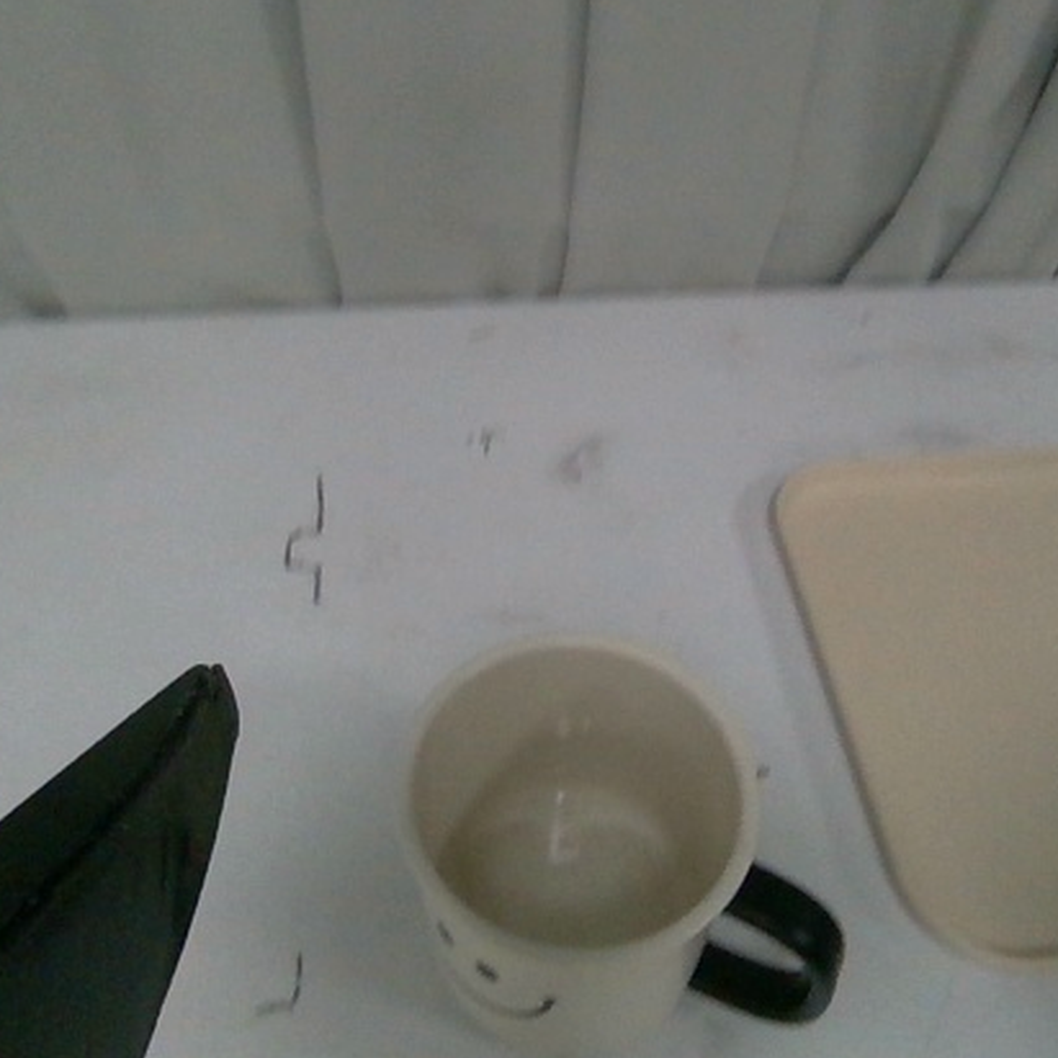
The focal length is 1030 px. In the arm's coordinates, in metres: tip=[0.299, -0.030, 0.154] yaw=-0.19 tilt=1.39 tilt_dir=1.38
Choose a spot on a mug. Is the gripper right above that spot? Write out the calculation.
Mug: pixel (570, 837)
Where the gripper would land: below the picture
Gap right in the picture ≈ 0.010 m
Gap up in the picture ≈ 0.115 m
Picture right, in the arm's axes = (cos(yaw), sin(yaw)) = (cos(-0.19), sin(-0.19)) = (0.982, -0.189)
Picture up, in the arm's axes = (-sin(yaw), cos(yaw)) = (0.189, 0.982)
Move = gap right · picture right + gap up · picture up = 0.010 · (0.982, -0.189) + 0.115 · (0.189, 0.982) = (0.032, 0.111) m
Target = tip + move = (0.299, -0.030) + (0.032, 0.111) = (0.331, 0.081) m
Length of the move = √(0.032² + 0.111²) = 0.116 m
Lined up (within 0.02 m)? 0.116 ≥ 0.02, so no
